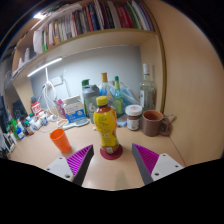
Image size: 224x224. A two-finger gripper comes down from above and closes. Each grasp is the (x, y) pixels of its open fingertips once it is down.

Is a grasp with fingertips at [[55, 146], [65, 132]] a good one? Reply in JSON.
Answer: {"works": true}

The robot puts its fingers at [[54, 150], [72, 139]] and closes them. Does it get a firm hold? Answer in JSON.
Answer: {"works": false, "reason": "slips"}

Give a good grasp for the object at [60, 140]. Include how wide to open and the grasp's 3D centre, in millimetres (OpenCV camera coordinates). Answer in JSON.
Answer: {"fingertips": [[51, 143], [67, 133]], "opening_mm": 90, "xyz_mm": [-232, 119, 317]}

